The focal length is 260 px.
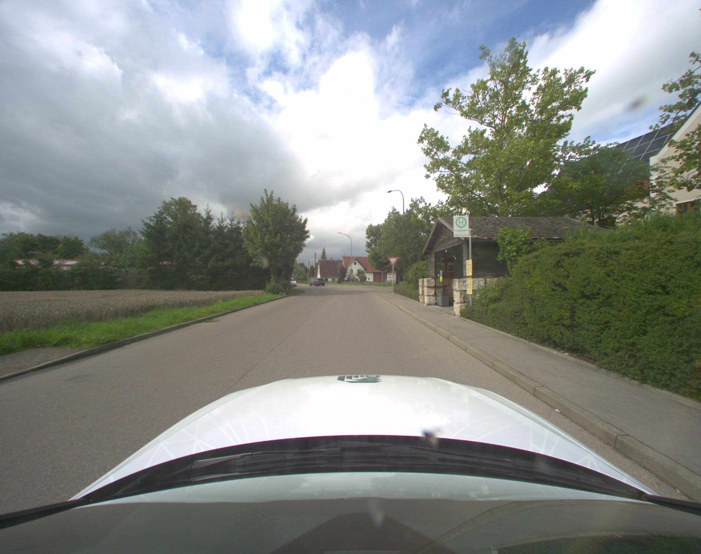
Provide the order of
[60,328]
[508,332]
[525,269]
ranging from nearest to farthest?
[525,269]
[508,332]
[60,328]

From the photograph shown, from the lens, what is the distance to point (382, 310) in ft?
39.7

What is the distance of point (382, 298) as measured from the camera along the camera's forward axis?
18.8 meters

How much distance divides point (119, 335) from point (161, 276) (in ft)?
76.9

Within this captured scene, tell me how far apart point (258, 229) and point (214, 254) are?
6519 millimetres

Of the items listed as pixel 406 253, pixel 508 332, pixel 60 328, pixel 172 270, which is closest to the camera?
pixel 508 332

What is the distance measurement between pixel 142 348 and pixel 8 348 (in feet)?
7.12

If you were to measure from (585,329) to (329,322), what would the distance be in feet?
22.4

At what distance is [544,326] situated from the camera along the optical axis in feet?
15.4

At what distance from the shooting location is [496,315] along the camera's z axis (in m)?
6.36

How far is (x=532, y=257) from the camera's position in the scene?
4.96 m

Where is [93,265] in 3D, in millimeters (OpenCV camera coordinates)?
(-25737, -990, 25755)

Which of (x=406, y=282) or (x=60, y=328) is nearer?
(x=60, y=328)

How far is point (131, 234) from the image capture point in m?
61.2

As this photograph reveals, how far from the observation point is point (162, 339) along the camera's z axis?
7162 millimetres

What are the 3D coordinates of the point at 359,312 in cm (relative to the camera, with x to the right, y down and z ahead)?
(19, 163, 1165)

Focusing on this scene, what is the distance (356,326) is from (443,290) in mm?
6907

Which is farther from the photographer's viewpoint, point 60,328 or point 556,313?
point 60,328

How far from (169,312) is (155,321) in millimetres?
1698

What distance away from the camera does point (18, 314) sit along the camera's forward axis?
630 centimetres

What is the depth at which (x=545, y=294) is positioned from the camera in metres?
4.52

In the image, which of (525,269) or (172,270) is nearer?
(525,269)

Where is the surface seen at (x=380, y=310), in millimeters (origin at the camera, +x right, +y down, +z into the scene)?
(1160, 1587, 12069)
